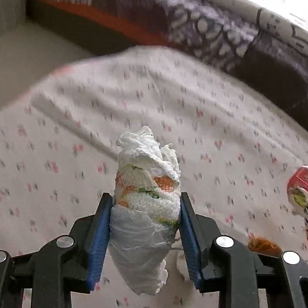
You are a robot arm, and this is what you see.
Input: depth of the orange scrap at [263, 243]
Use cm. Tell me briefly.
Output: The orange scrap at [263, 243] lies at roughly 24.2 cm from the camera.
Input: depth of the cherry-print sheet at [73, 143]
Use cm. Tell me briefly.
Output: The cherry-print sheet at [73, 143] lies at roughly 29.9 cm from the camera.
Input: depth of the crumpled white tissue wad at [146, 168]
Use cm. Tell me briefly.
Output: The crumpled white tissue wad at [146, 168] lies at roughly 11.1 cm from the camera.
Input: Determine whether the crumpled white tissue wad at [146, 168] is wider than 6 cm.
Output: No.
